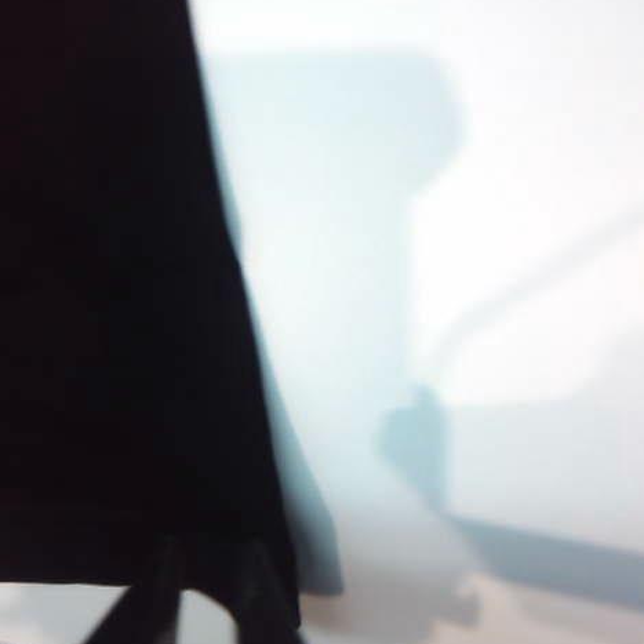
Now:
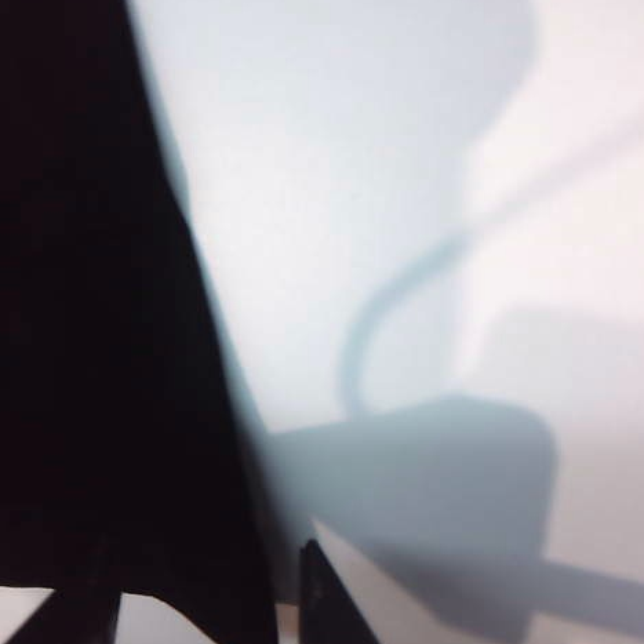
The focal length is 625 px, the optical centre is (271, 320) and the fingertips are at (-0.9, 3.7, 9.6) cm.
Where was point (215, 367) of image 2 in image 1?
[256, 380]
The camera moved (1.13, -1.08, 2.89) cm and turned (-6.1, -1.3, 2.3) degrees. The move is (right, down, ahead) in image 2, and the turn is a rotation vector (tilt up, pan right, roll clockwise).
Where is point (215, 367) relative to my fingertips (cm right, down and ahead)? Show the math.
Same point in image 1: (256, 380)
Lens distortion: small
Without the rotation = (256, 380) rotated by (6.1, 1.3, -2.3) degrees = (271, 314)
Disparity in x = 271 - 215 = 56 px
Pixels from centre = 271 - 271 = 0 px
Depth = (focal length * move right - pixels from centre * move ahead) / disparity = (625 * 1.13 - 0 * 2.89) / 56 = (706.25 - 0) / 56 = 706.25 / 56 = 12.6 cm
Right of the camera = (x - centre x) * depth / focal length = (215 - 271) * 12.6 / 625 = -1.1 cm
Down from the camera = (y - centre y) * depth / focal length = (367 - 320) * 12.6 / 625 = 0.9 cm
Offset = (right, down, depth) - fingertips = (-1.1, 0.9, 12.6) - (-0.9, 3.7, 9.6) = (-0.2, -2.8, 3.0) cm
Between the fingers? no
